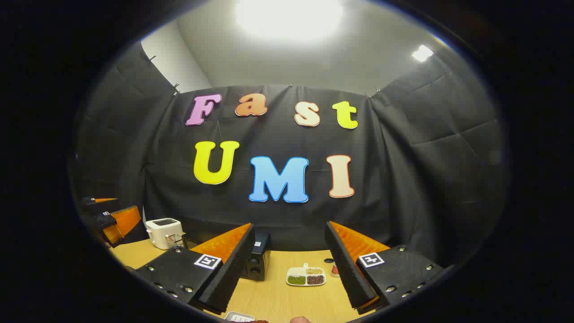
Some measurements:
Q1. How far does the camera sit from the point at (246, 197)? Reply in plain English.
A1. About 0.745 m.

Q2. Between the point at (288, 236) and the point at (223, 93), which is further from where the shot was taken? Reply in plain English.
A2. The point at (223, 93) is deeper.

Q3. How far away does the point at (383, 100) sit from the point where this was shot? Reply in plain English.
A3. It's 0.841 m away.

